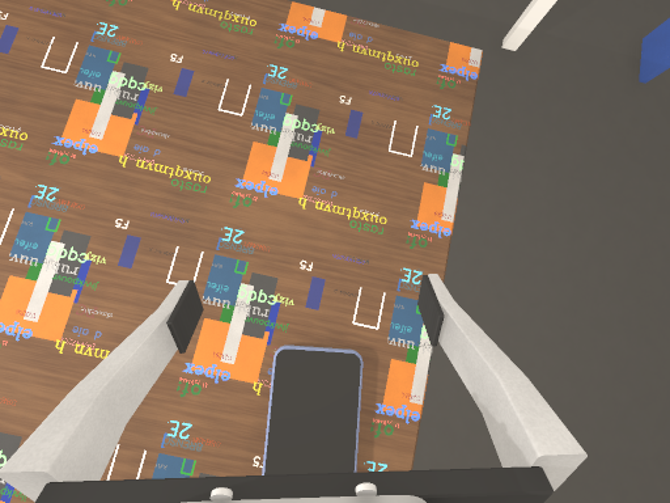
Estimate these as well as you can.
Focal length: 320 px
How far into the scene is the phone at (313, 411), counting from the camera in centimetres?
25.4

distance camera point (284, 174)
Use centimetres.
28.8

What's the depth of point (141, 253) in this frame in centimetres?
27.1

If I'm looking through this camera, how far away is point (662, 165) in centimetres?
137.5

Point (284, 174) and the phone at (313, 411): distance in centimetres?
19.9

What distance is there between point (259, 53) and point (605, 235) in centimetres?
155.0

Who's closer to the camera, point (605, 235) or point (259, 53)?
point (259, 53)

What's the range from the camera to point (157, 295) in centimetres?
26.7

